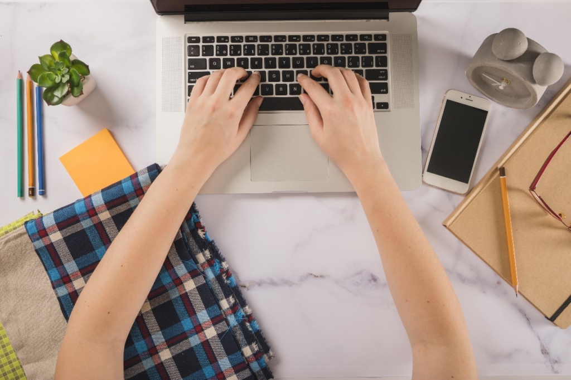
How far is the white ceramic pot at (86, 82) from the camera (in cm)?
78.1
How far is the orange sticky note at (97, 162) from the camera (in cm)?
79.7
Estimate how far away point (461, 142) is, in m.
0.792
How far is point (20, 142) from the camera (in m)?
0.798
